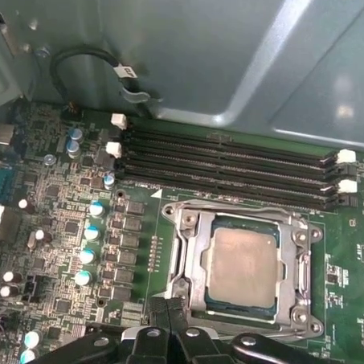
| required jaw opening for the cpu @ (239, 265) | 42 mm |
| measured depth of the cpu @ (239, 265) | 186 mm |
